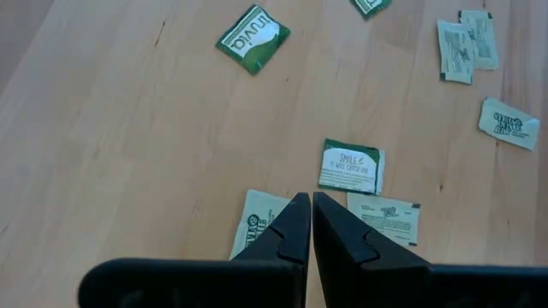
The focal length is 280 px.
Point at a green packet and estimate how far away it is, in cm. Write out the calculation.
Pixel: (252, 41)
Edge pixels: (235, 24), (273, 54)
Apparent size = √((273 - 235)² + (54 - 24)²) = 48 px
Actual size ≈ 3.8 cm
Depth = focal length · actual size / apparent size = 280 · 3.8 / 48 = 22.2 cm
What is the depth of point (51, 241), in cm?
16.9
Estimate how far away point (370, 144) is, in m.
0.23
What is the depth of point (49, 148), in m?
0.18
